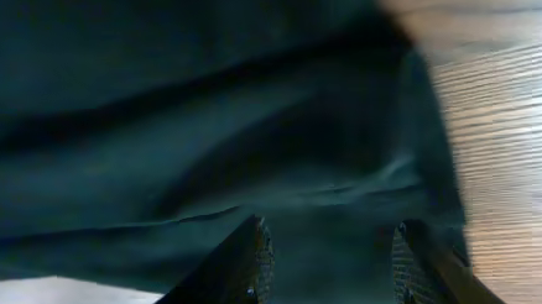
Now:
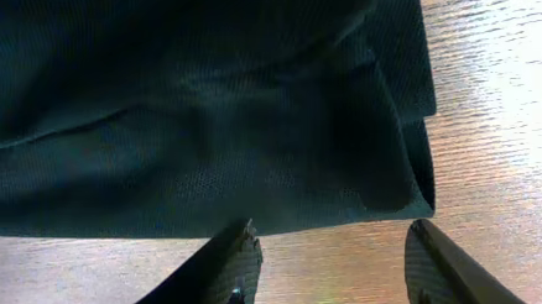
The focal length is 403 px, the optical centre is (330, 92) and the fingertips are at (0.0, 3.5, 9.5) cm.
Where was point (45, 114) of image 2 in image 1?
[186, 204]
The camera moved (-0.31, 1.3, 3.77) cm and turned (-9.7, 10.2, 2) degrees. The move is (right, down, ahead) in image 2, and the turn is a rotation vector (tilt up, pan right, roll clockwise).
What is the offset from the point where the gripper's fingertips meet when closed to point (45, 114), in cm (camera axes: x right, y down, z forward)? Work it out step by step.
In image 1: (186, 204)
Lens distortion: small
Without the rotation = (186, 204) rotated by (9.7, -10.2, -2) degrees = (108, 146)
Shift in x = 108 - 45 = 63 px
Pixels from centre = 108 - 330 = -222 px
Depth = (focal length · move right - pixels from centre · move ahead) / shift = (403 · (-0.31) - (-222) · 3.77) / 63 = (-124.93 - (-836.94)) / 63 = 712.01 / 63 = 11.3 cm
Right of the camera = (x - centre x) · depth / focal length = (45 - 330) · 11.3 / 403 = -8.0 cm
Down from the camera = (y - centre y) · depth / focal length = (114 - 92) · 11.3 / 403 = 0.6 cm
From the fingertips = (right, down, depth) - fingertips = (-8.0, 0.6, 11.3) - (0.0, 3.5, 9.5) = (-8.0, -2.9, 1.8) cm
Would the fingertips close on that exact spot? no
